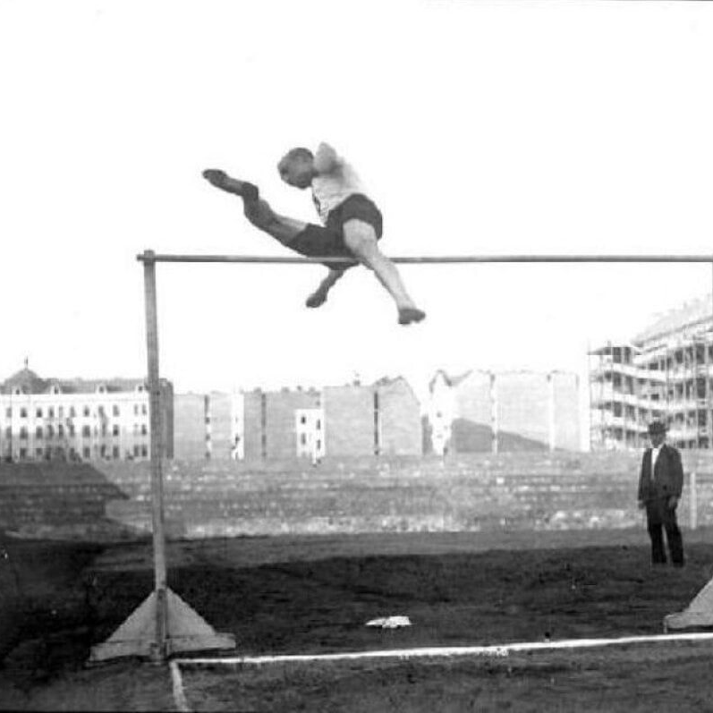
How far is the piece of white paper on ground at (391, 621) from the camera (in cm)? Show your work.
Endpoints: (364, 623), (411, 622)
Real size: about 35.6 cm
Size in the image = sqrt((411 - 364)^2 + (623 - 622)^2) = 47 px
Focal length: about 1280 px
Distance from the camera = focal length * real size / size in the image = 1280 * 35.6 / 47 = 969.5 cm
